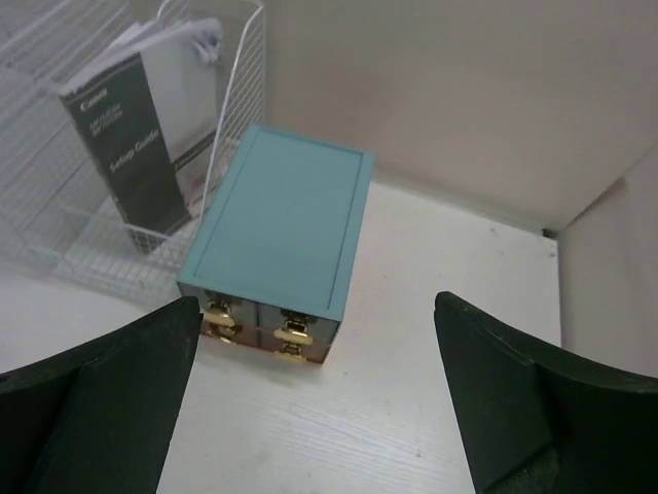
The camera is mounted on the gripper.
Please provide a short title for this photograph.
Small Blue-Topped Box Beside a Wire Rack
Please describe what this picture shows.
A gripper's two dark fingers extend over a white surface toward a small box with a blue-green top and brass-coloured fittings, next to a white wire rack containing a Canon setup guide.
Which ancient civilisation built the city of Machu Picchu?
The Inca civilisation
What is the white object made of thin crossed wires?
It is a wire rack or basket holding printed papers.
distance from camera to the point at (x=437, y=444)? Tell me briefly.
Somewhere near 47.3 centimeters.
